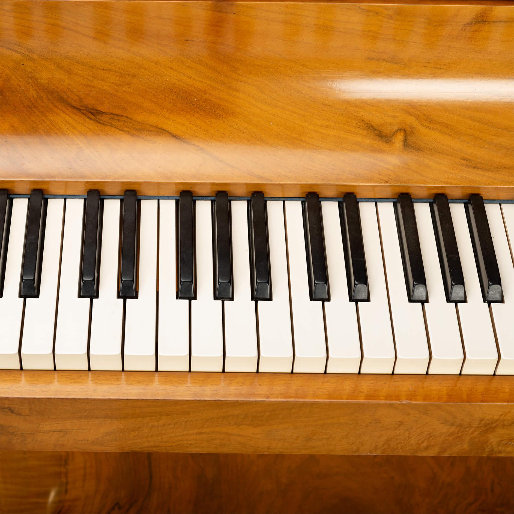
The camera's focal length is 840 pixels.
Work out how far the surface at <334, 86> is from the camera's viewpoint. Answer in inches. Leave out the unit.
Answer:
25.0
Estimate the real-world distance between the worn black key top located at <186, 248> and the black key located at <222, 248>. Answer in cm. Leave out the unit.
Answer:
2.7
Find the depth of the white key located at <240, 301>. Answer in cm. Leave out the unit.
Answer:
60.2
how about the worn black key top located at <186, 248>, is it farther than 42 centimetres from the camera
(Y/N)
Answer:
Y.
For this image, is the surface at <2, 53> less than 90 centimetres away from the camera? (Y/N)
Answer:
Y.
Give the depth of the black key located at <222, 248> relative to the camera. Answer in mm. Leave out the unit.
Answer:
614
